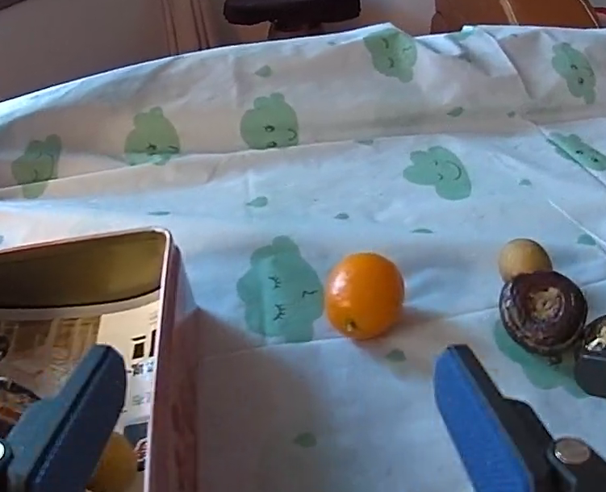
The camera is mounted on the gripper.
Prompt: Which sits further from the lens, the point at (x=324, y=327) or the tin at (x=164, y=317)?
Response: The point at (x=324, y=327) is more distant.

Prompt: What is the distance between the camera and the point at (x=187, y=252)? Use metres.
Response: 0.27 meters.

Prompt: Say the depth of the point at (x=528, y=193). Use metres.
Response: It's 0.29 meters away.

Prompt: What is the depth value of the point at (x=112, y=18)? Use metres.
Response: It's 1.72 meters away.

Prompt: Please report the distance between the lens and the point at (x=68, y=305). Use metres.
Response: Approximately 0.24 meters.

Prompt: From the camera, how far is the point at (x=540, y=331)? Use metres.
Response: Close to 0.19 meters.

Prompt: How far back from the lens is the point at (x=578, y=339)? Use metres.
Response: It's roughly 0.19 meters from the lens.

